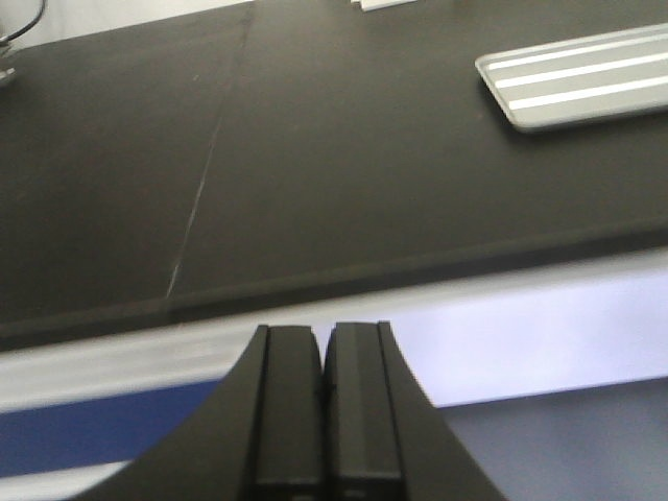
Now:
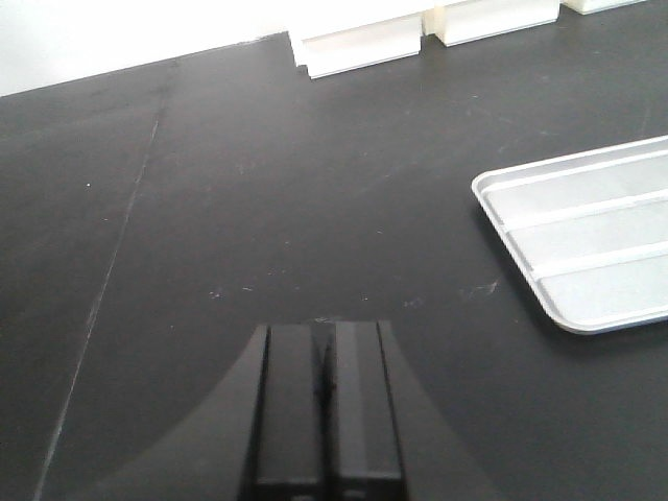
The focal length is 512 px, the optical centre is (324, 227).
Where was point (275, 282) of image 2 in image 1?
[335, 122]
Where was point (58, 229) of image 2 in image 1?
[180, 102]
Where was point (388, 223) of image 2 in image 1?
[415, 91]
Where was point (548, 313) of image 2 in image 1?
[510, 121]
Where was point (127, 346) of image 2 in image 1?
[240, 153]
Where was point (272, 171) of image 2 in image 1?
[333, 67]
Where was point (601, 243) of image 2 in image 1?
[556, 92]
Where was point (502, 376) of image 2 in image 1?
[477, 153]
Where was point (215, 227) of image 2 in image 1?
[293, 97]
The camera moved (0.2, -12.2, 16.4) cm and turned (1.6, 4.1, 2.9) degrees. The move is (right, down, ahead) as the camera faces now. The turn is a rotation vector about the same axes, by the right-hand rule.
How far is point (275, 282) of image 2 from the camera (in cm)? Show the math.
Same point in image 1: (335, 122)
Lens distortion: small
With the camera's turn undone = (335, 122) rotated by (-1.6, -4.1, -2.9) degrees = (293, 137)
Shift in y = 137 − 282 = -145 px
Pixels from centre = 137 − 227 = -90 px
Depth = (focal length × move down − pixels from centre × move ahead) / shift = (512 × (-12.2) − (-90) × 16.4) / (-145) = (-6246.4 − (-1476)) / (-145) = -4770.4 / (-145) = 32.9 cm
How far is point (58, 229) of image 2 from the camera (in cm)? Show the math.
Same point in image 1: (180, 102)
Lens distortion: small
With the camera's turn undone = (180, 102) rotated by (-1.6, -4.1, -2.9) degrees = (135, 123)
Shift in y = 123 − 229 = -106 px
Pixels from centre = 123 − 227 = -104 px
Depth = (focal length × move down − pixels from centre × move ahead) / shift = (512 × (-12.2) − (-104) × 16.4) / (-106) = (-6246.4 − (-1705.6)) / (-106) = -4540.8 / (-106) = 42.8 cm
